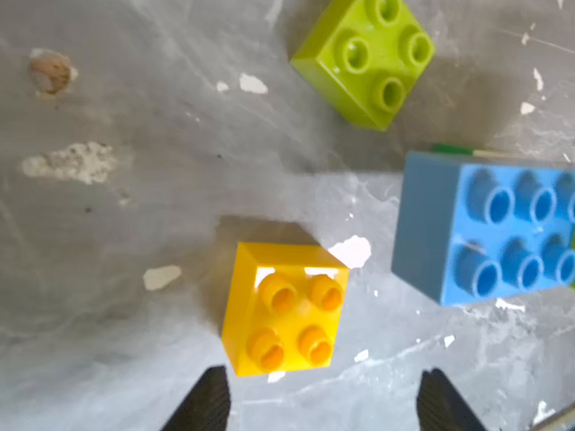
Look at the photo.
Moving your eyes upward from the bottom of the picture, which do you hit first: the lime brick at (366, 52) or the long blue brick at (486, 218)?
the long blue brick
Sliding the lime brick at (366, 52) toward the long blue brick at (486, 218)? Push it right or left, as the camera sees it?
right
Which direction should the long blue brick at (486, 218) be nudged, right or left, to bring it sideways toward the lime brick at (366, 52) in the picture?
left
